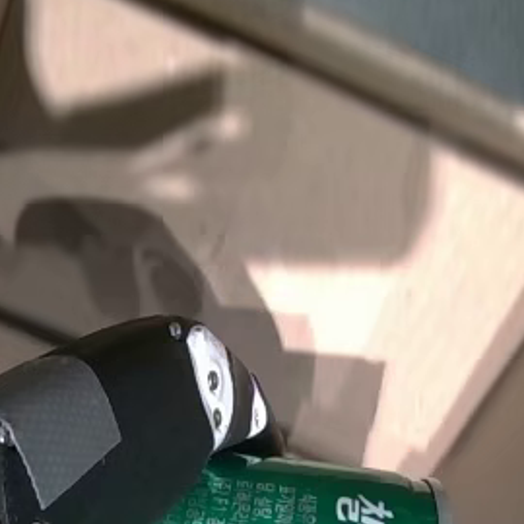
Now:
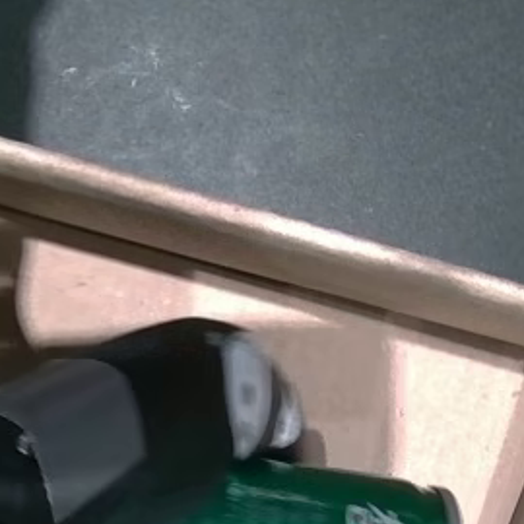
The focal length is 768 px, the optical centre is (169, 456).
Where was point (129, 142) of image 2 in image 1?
out of view
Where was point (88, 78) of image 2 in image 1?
out of view
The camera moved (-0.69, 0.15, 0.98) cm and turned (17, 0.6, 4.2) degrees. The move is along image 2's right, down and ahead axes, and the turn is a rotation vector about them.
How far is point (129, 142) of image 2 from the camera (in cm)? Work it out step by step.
In image 1: out of view, so can't triangulate
Depth ≈ 22.6 cm
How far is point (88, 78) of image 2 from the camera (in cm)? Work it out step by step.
In image 1: out of view, so can't triangulate
Depth ≈ 22.2 cm
